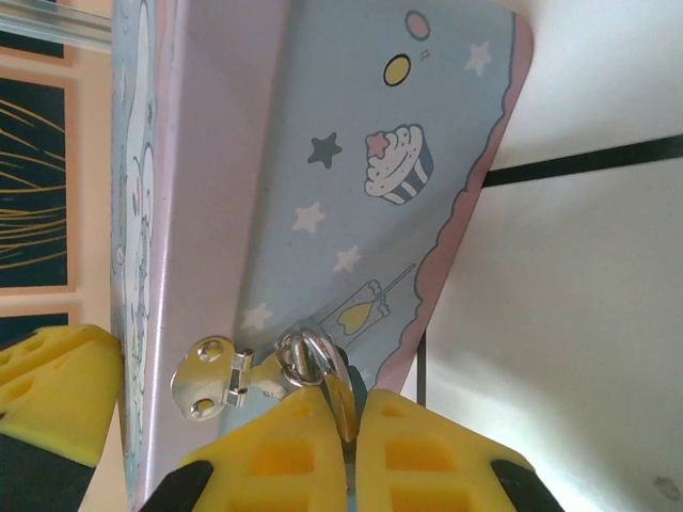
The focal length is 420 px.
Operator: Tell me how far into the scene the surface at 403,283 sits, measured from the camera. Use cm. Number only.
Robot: 10.7
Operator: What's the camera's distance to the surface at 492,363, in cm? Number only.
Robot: 10.4
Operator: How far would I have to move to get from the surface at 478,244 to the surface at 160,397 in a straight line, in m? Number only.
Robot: 0.084
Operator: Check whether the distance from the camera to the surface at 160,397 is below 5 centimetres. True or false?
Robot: false
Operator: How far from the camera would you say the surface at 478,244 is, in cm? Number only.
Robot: 10.8
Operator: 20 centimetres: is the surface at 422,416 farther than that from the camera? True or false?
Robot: false
